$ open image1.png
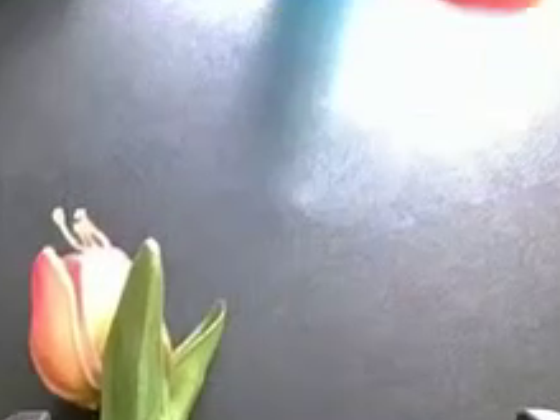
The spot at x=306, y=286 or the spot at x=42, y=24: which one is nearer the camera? The spot at x=306, y=286.
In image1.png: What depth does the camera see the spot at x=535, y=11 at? 49.6 centimeters.
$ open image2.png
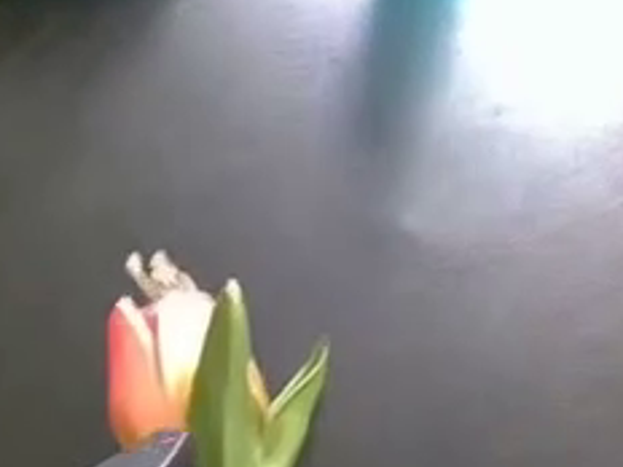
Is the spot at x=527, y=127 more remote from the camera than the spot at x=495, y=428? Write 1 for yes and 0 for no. 1
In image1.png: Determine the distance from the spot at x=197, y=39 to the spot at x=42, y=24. 7.1 centimeters.
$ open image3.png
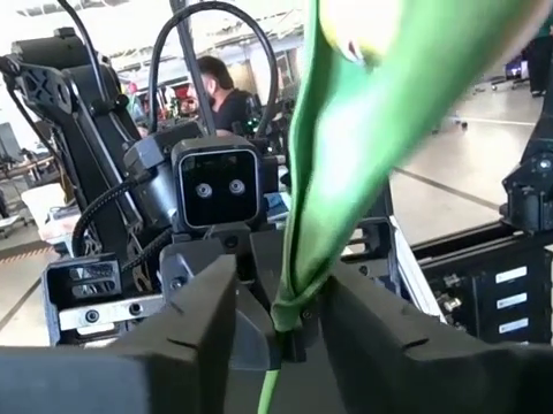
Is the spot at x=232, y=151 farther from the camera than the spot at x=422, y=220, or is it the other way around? The spot at x=422, y=220.
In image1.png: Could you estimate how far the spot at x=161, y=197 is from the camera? 30.8 centimeters.
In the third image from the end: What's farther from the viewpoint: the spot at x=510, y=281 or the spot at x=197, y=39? The spot at x=197, y=39.
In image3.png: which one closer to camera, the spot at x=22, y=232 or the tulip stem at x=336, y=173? The tulip stem at x=336, y=173.
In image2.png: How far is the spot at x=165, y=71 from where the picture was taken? 37.6 centimeters.
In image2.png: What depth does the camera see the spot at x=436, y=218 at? 31.2 centimeters.
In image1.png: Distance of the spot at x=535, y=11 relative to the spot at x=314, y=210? 24.6 centimeters.
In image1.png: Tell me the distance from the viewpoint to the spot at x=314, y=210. 32.0 centimeters.
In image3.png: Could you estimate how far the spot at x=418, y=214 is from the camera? 305.3 centimeters.
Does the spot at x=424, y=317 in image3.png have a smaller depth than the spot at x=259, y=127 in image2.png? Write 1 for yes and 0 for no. 1
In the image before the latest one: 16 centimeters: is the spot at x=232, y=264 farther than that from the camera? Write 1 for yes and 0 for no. 1
